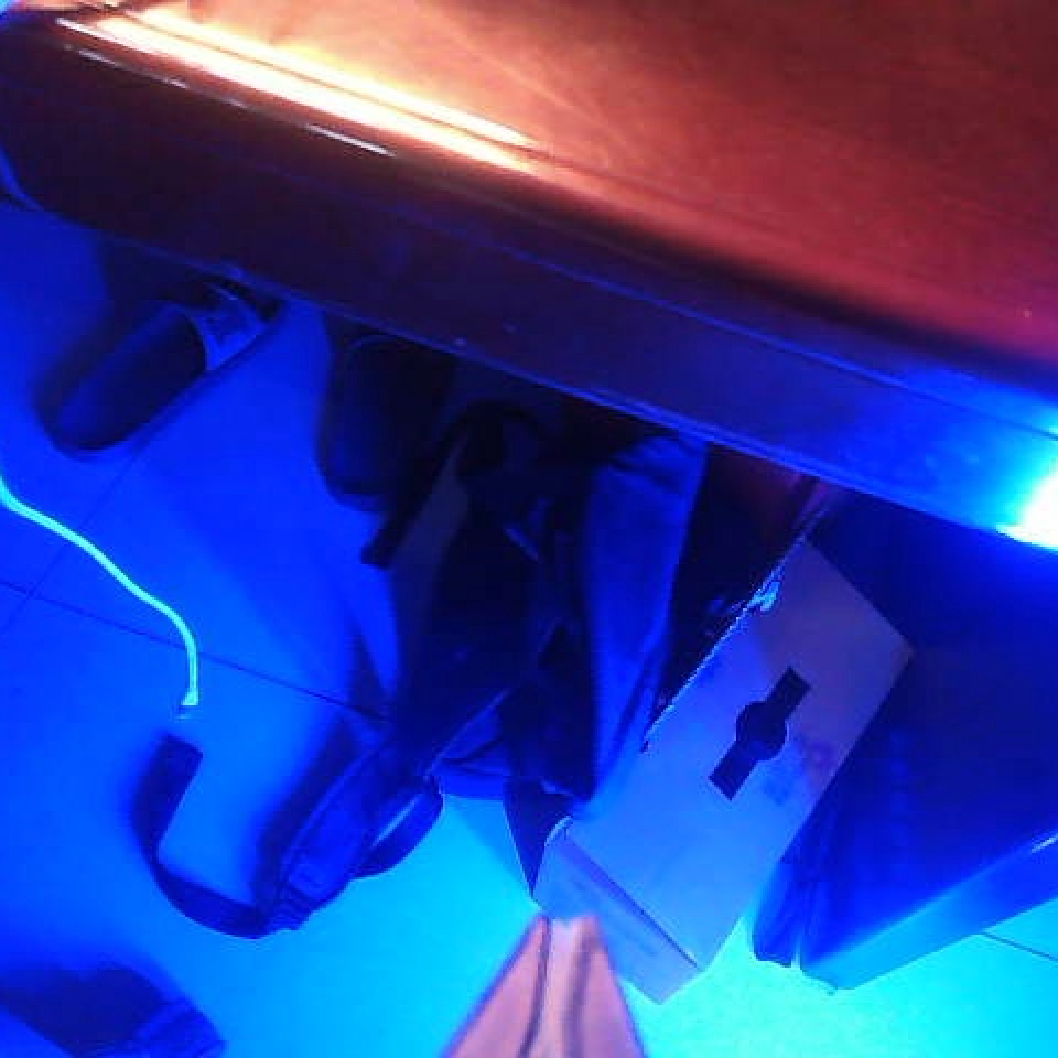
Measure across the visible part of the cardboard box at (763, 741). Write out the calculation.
Real size: about 33.9 cm
Edge pixels: (604, 930), (874, 610)
Size in the image = sqrt((874 - 604)^2 + (930 - 610)^2) = 419 px
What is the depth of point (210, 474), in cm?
109.0
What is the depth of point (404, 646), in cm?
103.1
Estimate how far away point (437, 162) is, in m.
0.226
